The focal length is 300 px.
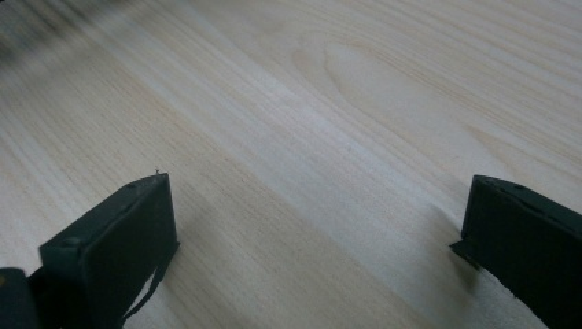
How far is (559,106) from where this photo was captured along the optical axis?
12.2 cm

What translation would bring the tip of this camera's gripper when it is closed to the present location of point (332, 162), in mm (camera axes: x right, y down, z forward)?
(7, -7, 3)

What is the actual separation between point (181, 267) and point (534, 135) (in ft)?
0.456

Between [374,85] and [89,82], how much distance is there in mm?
126

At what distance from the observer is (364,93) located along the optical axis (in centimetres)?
12.8

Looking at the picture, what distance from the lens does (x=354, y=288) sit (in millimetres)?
95

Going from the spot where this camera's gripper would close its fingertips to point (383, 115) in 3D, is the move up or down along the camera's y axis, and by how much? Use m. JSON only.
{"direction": "up", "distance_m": 0.027}

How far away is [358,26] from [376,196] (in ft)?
0.281

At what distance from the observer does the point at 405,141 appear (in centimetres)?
11.8

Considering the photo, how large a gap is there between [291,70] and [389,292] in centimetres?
9.7

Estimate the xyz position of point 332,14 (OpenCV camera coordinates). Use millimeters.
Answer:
(21, -74, 146)

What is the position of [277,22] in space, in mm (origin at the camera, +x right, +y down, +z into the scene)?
(-6, -69, 145)

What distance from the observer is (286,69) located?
0.439 feet

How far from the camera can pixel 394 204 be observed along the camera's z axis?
4.22 inches

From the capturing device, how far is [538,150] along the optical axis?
0.114 m

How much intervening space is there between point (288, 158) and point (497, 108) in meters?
0.089

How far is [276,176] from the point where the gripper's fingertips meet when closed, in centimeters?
1.4

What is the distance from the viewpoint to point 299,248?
0.333 feet

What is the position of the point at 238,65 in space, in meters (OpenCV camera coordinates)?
(-0.024, -0.045, 0.135)

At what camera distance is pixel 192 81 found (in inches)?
5.19

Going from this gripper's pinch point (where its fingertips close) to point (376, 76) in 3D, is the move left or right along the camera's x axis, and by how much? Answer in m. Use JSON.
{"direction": "right", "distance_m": 0.029}

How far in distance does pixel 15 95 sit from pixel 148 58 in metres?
0.059
